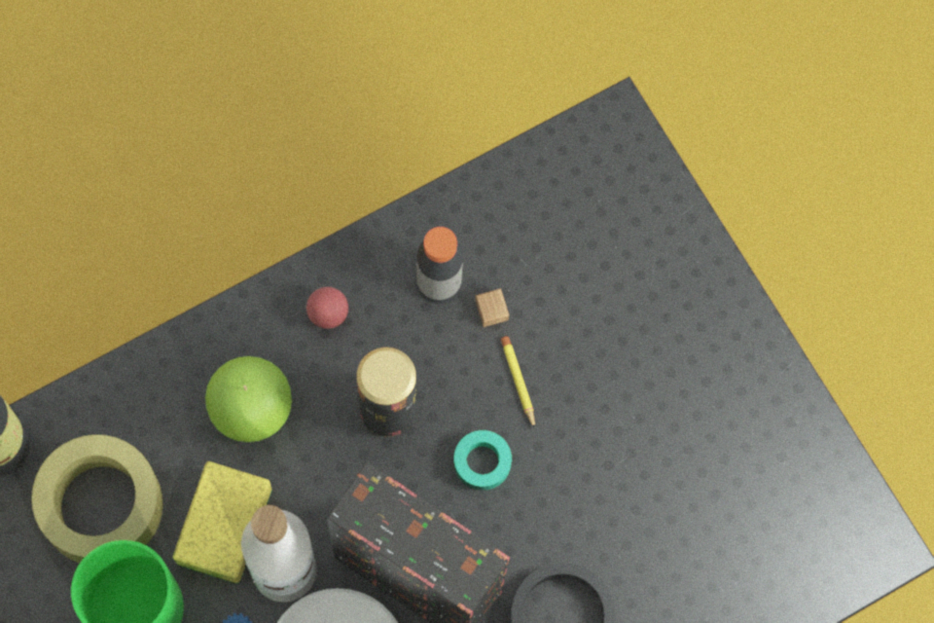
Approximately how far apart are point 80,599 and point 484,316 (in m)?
0.466

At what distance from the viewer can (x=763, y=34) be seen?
9.656ft

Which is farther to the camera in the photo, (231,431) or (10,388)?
(10,388)

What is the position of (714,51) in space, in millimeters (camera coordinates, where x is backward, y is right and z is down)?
(-2935, 329, -346)

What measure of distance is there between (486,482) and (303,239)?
0.842 meters

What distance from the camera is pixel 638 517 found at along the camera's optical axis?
6.860 feet

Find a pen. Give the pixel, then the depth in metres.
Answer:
[518,379], 2.118 metres

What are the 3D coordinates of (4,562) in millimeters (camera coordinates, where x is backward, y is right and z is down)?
(-2065, -433, 234)

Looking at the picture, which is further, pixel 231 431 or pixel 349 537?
pixel 231 431

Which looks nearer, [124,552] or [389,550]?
[389,550]

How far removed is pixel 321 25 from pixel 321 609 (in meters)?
1.104

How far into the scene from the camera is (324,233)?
2850mm

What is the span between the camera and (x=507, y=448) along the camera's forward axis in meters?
2.087

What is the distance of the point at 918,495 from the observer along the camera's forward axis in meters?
2.770

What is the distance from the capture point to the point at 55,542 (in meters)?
2.023

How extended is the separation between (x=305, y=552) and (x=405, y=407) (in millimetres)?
174

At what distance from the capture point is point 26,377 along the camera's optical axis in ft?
9.142

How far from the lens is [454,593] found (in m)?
1.870
